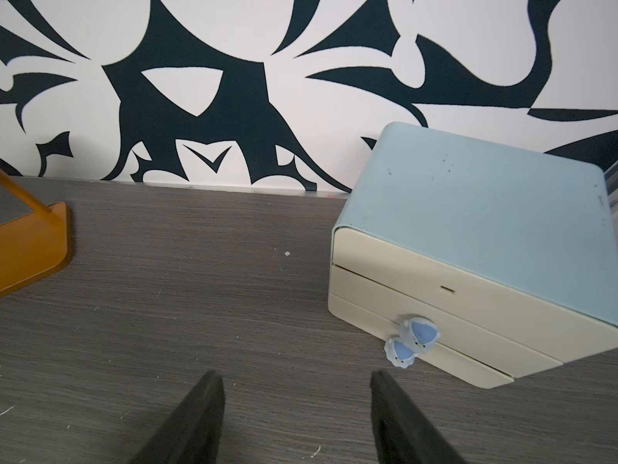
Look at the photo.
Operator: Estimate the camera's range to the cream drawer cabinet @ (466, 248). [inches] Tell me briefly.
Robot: From where the picture was taken, the cream drawer cabinet @ (466, 248) is about 6.8 inches away.
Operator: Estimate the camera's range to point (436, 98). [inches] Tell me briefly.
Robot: From where the picture was taken, point (436, 98) is about 12.9 inches away.
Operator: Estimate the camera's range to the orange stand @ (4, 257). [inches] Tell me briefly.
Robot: From where the picture was taken, the orange stand @ (4, 257) is about 14.2 inches away.
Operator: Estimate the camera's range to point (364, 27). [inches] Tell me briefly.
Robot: From where the picture was taken, point (364, 27) is about 11.2 inches away.
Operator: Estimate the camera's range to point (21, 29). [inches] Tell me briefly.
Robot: From where the picture was taken, point (21, 29) is about 12.7 inches away.
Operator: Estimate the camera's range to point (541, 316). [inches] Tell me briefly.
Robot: From where the picture was taken, point (541, 316) is about 6.3 inches away.
